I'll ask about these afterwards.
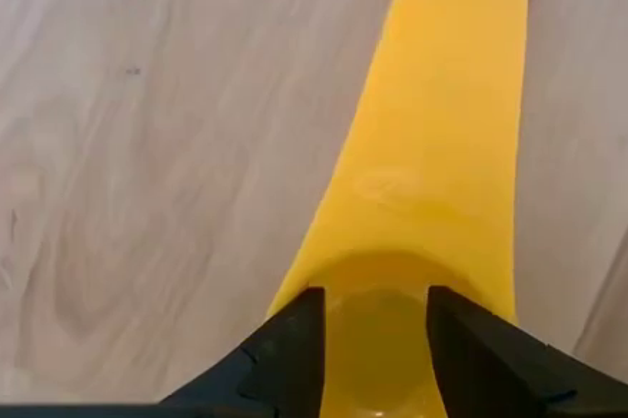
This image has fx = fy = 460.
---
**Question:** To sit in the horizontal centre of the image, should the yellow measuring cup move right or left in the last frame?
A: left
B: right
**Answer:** A

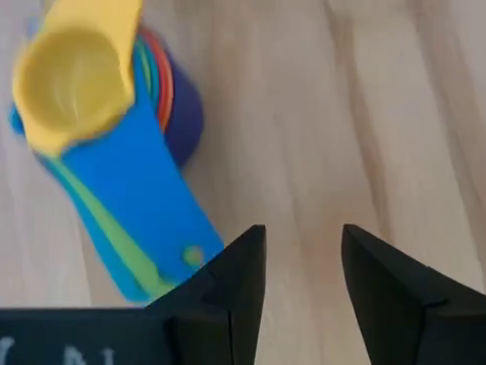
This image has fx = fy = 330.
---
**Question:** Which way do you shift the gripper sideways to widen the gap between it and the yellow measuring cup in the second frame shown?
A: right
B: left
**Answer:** A

